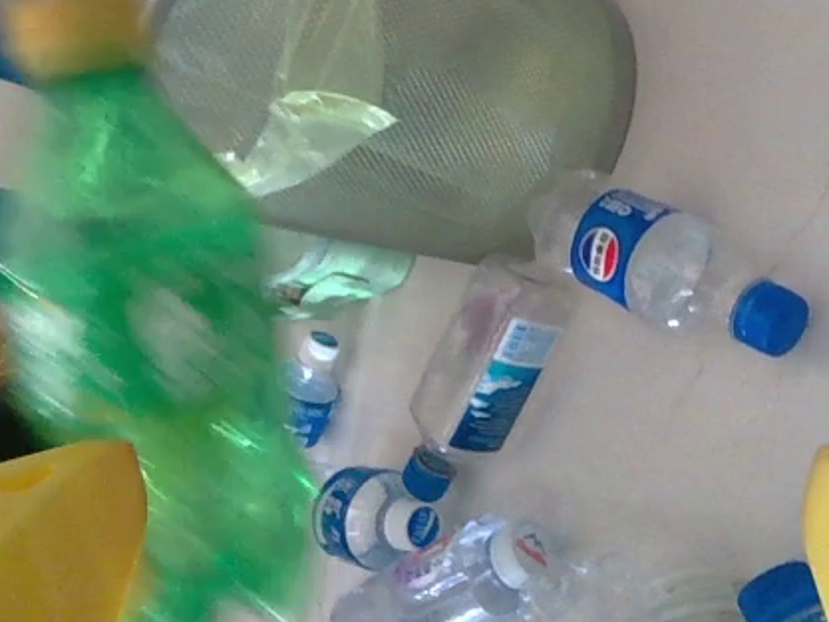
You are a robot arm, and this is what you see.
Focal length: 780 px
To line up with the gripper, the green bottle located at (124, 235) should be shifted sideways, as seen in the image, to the right.
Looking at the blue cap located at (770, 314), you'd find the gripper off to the left in this shot.
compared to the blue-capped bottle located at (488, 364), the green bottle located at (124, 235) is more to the left in this shot.
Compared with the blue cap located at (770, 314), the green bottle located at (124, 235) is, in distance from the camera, closer.
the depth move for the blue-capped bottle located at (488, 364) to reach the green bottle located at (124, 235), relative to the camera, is closer
